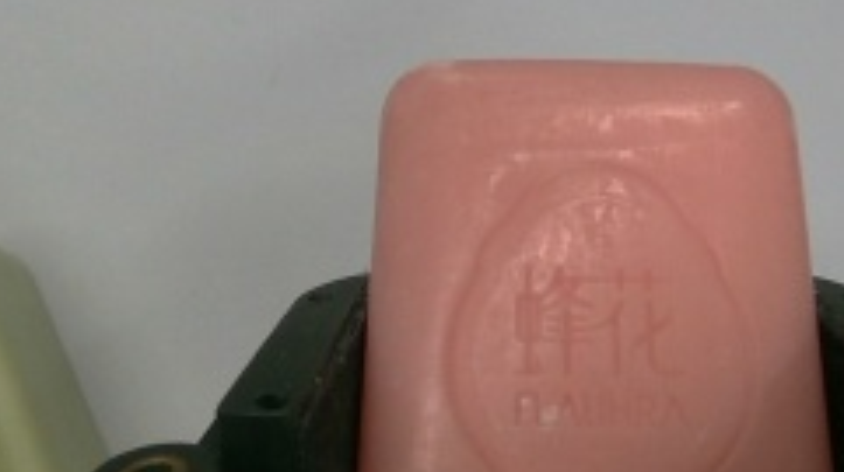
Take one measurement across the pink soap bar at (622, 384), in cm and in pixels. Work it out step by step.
True span ~ 4.9 cm
Edges: (365, 384), (821, 384)
Span in pixels = 821 - 365 = 456 px
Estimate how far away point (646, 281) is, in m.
0.081
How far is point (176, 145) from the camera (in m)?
0.211
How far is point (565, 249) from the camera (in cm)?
8.1
